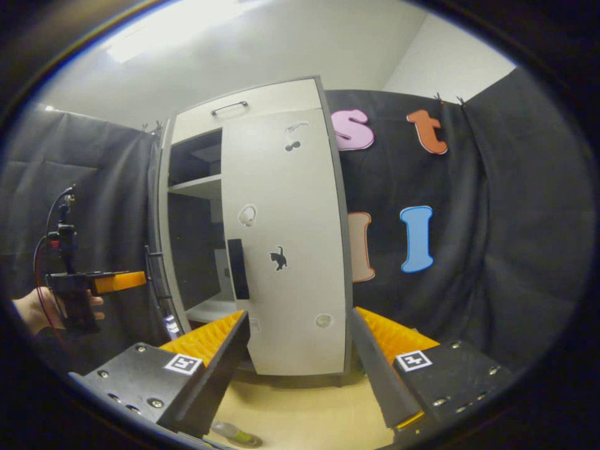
Input: Need depth of the grey cabinet seen at (246,113) from the camera. Give it in metres. Tell me briefly.
Output: I'd estimate 0.455 m.
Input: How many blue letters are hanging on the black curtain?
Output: There is one blue letter on the curtain.
Input: Measure the grey cabinet seen at (246,113) to the point at (259,110), straight line. Give it in metres. Tell me briefly.
Output: approx 0.037 m
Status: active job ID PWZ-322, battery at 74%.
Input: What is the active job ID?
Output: The active job ID is PWZ-322.
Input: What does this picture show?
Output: A gripper with orange-lined fingers faces a pale cabinet with a sliding door, with black curtains and colourful letters behind it and a hand holding another device on the left.
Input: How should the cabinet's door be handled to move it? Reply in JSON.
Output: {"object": "cabinet door", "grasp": "hold the dark vertical handle at the door's edge", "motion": "slide it sideways gently", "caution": "keep fingers clear of the door's edges"}
